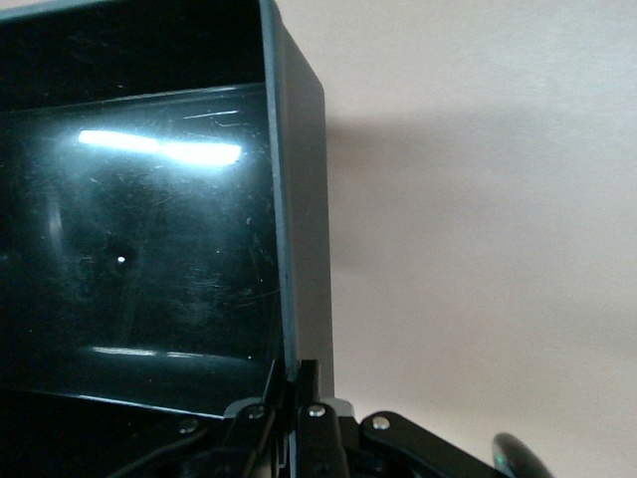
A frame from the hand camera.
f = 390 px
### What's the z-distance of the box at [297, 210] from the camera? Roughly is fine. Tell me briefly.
Looks like 142 mm.

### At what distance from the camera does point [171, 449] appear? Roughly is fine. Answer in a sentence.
It's 100 mm away.

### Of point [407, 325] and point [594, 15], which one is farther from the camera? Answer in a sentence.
The farther one is point [407, 325].

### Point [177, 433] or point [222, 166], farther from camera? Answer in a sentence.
Point [222, 166] is deeper.

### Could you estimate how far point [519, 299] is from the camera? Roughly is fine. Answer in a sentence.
The camera is 314 mm from point [519, 299].

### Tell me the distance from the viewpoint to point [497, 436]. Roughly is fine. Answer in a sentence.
Its depth is about 349 mm.

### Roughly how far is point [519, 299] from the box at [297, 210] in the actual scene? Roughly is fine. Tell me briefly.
250 mm or so.

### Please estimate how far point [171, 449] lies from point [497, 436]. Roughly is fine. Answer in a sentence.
The distance is about 343 mm.

